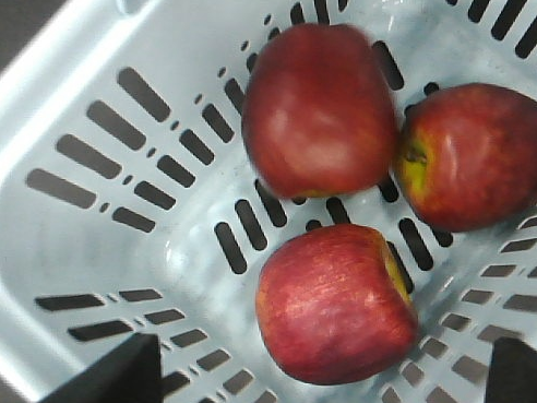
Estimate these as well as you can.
(1) The round red apple seen at column 319, row 109 — how wide is it in reality? Measure in centimeters. A rough figure will do. Leave out the unit.
Solution: 7
(2) Between the round red apple seen at column 319, row 109 and the basket, which is at greater depth?
Solution: basket
